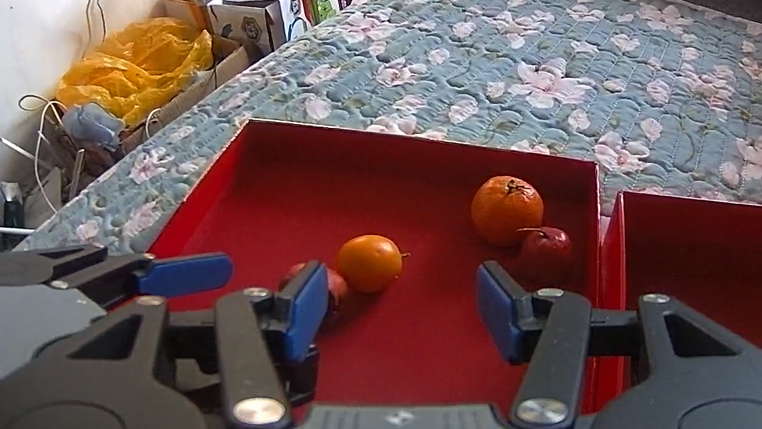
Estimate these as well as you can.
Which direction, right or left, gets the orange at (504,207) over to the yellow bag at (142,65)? left
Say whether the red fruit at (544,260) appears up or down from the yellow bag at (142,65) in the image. down
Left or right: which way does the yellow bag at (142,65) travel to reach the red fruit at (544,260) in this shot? right
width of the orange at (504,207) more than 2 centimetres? yes
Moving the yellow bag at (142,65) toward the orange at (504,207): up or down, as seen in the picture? down
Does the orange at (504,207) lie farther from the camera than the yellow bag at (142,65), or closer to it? closer
